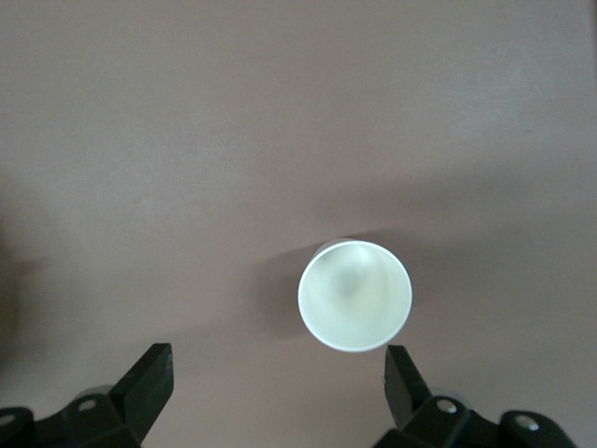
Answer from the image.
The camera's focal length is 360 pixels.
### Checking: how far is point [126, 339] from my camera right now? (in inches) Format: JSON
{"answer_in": 13.1}

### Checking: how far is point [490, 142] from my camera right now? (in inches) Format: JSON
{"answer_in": 12.4}

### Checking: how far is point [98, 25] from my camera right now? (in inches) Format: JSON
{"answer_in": 11.8}

